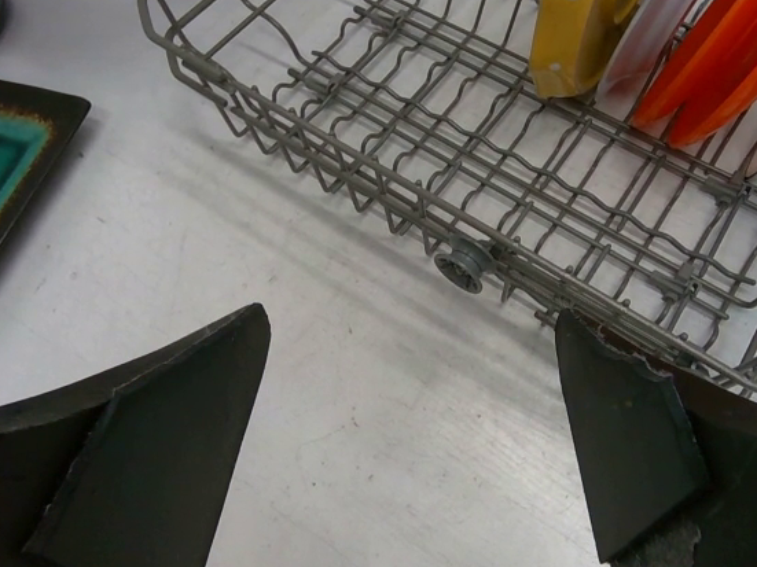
(1) If you stood where the camera is, facing the same way, which way, left or right, would you turn your head to look straight at the orange-red plate at column 697, row 62?
Solution: right
(2) Suppose the planner mirrors the frame horizontally. Which side, right or left, holds the green-rimmed plate at column 37, row 120?
Solution: right
(3) For a person standing where the camera is and facing the same way, which hand, right or left, is farther from the orange-red plate at column 697, row 62?
Solution: left
